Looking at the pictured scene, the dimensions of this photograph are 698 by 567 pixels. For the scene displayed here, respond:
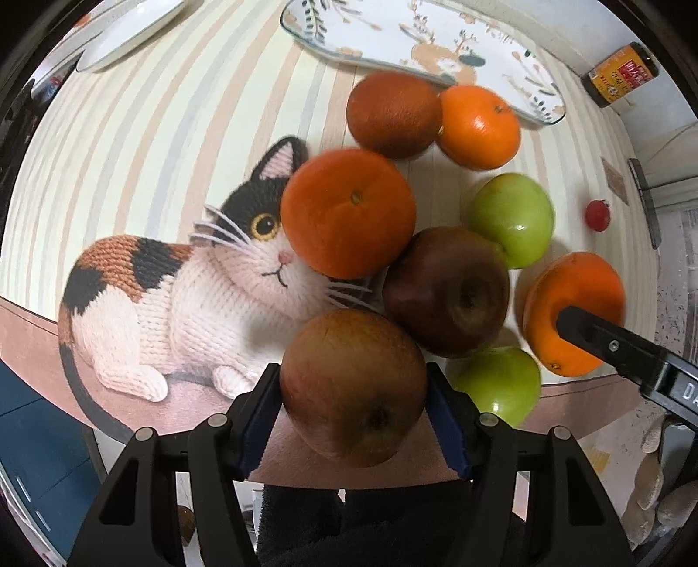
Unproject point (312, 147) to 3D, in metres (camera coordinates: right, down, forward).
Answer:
(-0.024, -0.094, 0.148)

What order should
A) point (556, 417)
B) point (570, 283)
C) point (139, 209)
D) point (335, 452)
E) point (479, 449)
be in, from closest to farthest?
point (479, 449) → point (335, 452) → point (570, 283) → point (139, 209) → point (556, 417)

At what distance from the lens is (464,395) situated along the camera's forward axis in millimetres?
88

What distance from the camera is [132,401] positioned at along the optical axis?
131 mm

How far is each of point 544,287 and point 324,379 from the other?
0.438ft

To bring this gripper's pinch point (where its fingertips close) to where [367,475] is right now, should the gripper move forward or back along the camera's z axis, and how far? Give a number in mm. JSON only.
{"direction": "forward", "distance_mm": 22}

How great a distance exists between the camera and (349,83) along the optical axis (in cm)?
15.1

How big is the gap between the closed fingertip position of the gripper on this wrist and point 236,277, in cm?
8.1

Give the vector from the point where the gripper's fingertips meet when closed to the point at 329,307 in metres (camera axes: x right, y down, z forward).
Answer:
(-0.012, -0.029, 0.019)

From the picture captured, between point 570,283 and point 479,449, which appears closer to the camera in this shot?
point 479,449

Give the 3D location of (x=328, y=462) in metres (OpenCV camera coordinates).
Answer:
(-0.015, 0.108, 0.150)

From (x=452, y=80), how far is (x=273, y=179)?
16.3 cm

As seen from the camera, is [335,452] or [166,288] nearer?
[335,452]

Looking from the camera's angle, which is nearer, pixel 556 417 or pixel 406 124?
pixel 406 124

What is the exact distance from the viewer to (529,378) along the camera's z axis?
12.1cm

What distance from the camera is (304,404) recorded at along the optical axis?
8.5 centimetres

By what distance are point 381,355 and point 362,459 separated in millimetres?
41

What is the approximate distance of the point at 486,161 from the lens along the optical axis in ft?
0.439

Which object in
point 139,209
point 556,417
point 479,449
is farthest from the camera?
point 556,417

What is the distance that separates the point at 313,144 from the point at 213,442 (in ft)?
0.537

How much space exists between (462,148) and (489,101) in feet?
0.127

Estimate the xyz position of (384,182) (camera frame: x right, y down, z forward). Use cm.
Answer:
(1.4, -4.8, 10.6)

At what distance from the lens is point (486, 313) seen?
0.102 metres

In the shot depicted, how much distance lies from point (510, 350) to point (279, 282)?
13.7 centimetres

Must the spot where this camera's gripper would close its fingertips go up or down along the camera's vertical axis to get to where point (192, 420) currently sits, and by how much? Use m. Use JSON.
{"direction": "down", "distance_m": 0.045}

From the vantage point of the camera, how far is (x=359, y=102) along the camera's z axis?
0.112m

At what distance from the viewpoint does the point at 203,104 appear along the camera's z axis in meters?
0.137
